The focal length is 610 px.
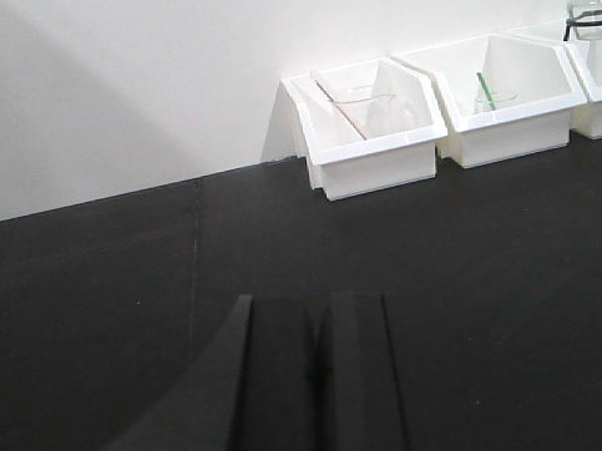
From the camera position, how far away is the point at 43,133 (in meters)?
0.84

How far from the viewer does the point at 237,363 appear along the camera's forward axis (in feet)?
0.31

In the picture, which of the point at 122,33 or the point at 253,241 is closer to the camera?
the point at 253,241

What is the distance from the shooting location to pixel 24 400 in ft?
1.56

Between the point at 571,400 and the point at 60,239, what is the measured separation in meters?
0.60

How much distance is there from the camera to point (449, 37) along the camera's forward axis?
0.87 metres

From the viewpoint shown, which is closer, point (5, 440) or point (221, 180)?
point (5, 440)

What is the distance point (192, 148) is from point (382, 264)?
42.2 centimetres

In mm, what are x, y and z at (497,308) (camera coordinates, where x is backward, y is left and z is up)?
(-459, -146, -61)

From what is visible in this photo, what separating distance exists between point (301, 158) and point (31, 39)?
0.38 m

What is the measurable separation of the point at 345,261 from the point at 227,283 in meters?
0.11

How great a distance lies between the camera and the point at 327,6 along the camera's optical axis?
827 millimetres

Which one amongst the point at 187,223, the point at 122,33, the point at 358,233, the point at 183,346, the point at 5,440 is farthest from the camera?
the point at 122,33

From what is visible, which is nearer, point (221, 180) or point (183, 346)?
point (183, 346)

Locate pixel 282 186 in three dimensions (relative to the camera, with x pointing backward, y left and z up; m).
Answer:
(-0.784, 0.024, 0.050)

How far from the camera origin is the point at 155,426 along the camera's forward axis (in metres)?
0.08

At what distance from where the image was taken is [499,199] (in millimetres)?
624

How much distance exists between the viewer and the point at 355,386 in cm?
9.1

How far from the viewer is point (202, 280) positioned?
59.3cm

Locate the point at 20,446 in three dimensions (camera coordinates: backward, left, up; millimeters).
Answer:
(-429, 186, -146)

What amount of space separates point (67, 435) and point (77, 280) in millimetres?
244

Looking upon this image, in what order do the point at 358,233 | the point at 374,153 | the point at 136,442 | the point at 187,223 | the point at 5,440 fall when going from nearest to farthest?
the point at 136,442 → the point at 5,440 → the point at 358,233 → the point at 374,153 → the point at 187,223

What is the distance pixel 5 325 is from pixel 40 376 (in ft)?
0.38
